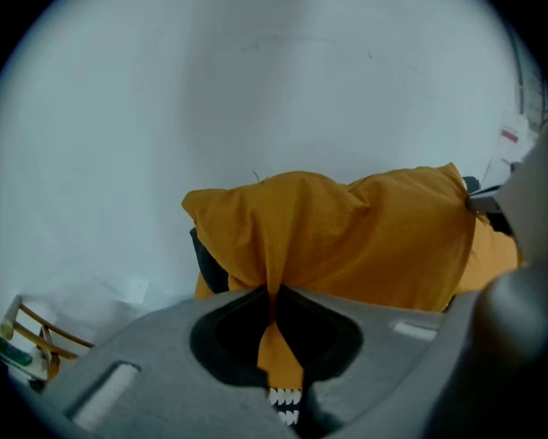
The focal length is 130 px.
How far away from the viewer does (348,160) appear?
236 millimetres

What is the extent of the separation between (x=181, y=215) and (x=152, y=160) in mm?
121

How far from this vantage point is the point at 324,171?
24.4cm

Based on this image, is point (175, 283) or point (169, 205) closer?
point (169, 205)

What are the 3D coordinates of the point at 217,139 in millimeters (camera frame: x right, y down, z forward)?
(-85, -121, 179)

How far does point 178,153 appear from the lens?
17.6 cm

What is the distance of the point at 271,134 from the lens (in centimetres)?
18.9

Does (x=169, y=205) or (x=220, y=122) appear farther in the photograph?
(x=169, y=205)

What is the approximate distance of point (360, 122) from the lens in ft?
0.625

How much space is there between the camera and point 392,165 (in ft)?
0.837

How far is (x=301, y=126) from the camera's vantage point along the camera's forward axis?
0.188 metres

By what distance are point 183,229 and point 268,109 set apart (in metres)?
0.285

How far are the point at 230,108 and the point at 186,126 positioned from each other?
0.234ft

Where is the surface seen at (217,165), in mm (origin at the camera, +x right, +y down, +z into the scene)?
(-92, -88, 204)

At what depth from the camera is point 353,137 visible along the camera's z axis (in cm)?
20.8

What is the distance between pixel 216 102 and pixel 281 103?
0.092 m

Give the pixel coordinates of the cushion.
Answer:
(344,245)

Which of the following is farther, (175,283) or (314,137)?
(175,283)
